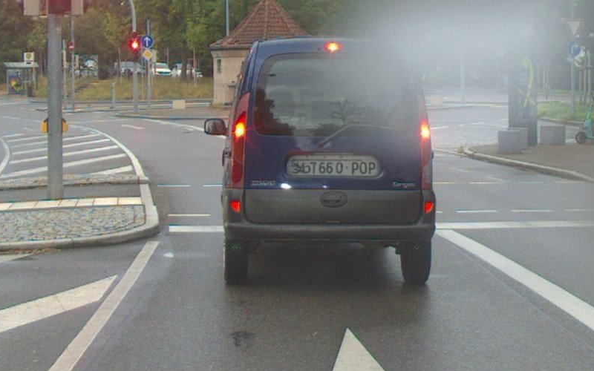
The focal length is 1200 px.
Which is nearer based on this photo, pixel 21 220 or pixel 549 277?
pixel 549 277

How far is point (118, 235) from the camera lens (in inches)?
455

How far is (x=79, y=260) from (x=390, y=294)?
126 inches

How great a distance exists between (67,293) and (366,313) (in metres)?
2.32

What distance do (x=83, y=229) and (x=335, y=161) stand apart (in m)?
3.96

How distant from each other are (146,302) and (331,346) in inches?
53.6

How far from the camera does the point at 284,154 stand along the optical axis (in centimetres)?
877

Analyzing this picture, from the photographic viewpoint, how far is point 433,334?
753 cm

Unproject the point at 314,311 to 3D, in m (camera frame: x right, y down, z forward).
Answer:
(0.12, 0.82, 8.34)

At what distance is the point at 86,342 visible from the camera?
7.23 meters

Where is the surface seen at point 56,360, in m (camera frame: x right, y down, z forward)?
(-1.34, 0.93, 6.83)

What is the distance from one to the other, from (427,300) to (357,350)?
61cm

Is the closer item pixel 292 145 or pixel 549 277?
pixel 292 145

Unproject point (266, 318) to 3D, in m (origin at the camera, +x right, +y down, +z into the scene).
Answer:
(-0.19, 0.83, 7.94)

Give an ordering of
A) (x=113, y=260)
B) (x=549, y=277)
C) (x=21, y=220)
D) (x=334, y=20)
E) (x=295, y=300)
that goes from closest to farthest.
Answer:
(x=295, y=300) → (x=549, y=277) → (x=113, y=260) → (x=21, y=220) → (x=334, y=20)

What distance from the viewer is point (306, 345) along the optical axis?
342 inches

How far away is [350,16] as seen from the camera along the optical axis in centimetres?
7797

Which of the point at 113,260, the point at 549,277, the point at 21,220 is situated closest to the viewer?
the point at 549,277

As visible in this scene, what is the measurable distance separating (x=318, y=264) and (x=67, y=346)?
2.95 meters

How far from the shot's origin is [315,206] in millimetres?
8723

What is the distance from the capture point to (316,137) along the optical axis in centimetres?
874

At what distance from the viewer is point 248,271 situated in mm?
9074

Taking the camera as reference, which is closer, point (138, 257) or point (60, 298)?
point (60, 298)
